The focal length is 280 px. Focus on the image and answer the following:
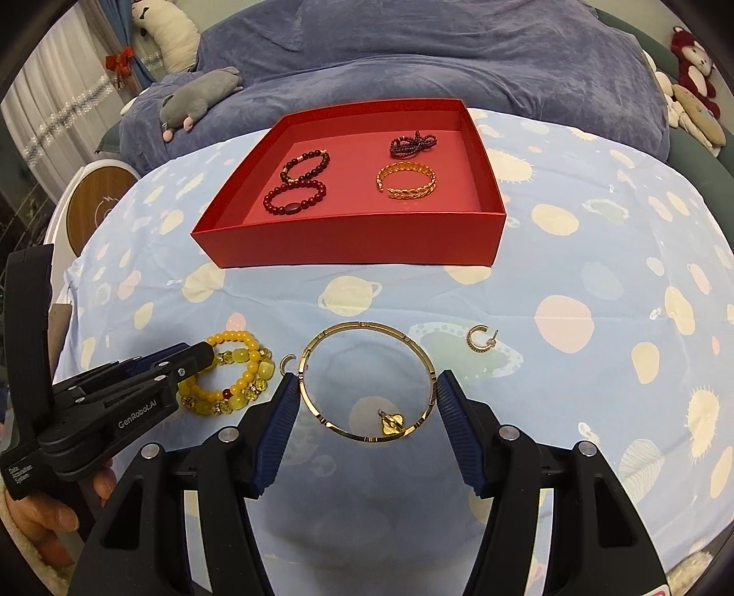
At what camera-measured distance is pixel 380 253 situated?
0.197 m

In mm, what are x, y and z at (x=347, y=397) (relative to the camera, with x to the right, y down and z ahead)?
(-12, 53, 163)

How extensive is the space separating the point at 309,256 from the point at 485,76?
84.5cm

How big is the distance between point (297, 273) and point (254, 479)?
172 mm

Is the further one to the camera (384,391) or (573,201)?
(573,201)

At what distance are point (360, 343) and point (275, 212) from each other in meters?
0.168

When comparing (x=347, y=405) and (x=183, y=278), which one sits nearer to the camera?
(x=347, y=405)

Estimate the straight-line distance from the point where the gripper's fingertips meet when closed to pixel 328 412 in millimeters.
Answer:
46

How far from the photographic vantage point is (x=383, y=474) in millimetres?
136

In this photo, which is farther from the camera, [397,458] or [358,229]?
[358,229]

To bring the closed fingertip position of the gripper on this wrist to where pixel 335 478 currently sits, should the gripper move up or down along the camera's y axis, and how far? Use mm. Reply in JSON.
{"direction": "down", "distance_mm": 59}

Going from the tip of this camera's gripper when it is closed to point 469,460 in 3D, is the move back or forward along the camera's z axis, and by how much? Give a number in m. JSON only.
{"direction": "back", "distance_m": 0.054}

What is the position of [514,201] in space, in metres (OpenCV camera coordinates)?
(0.136, -0.100, 0.225)

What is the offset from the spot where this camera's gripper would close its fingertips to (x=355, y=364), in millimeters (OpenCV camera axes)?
(-9, -2, 44)

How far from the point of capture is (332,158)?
30.6 cm

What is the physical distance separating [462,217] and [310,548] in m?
0.214

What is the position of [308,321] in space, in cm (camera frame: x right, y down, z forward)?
(-4.2, 0.9, 19.4)

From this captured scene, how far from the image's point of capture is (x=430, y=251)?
0.187 meters

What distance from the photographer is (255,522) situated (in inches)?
4.98

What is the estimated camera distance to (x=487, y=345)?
16.4cm

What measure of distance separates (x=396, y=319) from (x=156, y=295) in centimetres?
25.0

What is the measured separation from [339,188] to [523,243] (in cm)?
18.2

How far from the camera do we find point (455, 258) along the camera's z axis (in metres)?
0.190

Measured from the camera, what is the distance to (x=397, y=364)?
168mm

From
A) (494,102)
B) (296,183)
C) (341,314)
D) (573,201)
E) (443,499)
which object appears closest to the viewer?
(443,499)

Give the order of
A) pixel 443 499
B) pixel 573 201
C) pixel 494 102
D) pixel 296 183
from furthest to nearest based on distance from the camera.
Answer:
pixel 494 102, pixel 296 183, pixel 573 201, pixel 443 499

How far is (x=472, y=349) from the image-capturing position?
0.165 m
